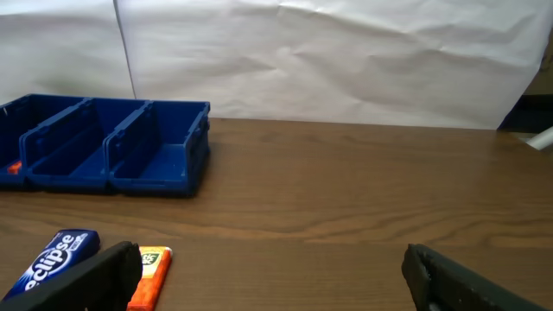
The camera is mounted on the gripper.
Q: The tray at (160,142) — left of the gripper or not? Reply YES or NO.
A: YES
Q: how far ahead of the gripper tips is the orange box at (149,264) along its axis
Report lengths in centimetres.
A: 8.5
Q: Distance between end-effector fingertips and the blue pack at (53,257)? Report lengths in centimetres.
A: 25.1
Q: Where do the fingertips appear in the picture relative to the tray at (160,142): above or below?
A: below
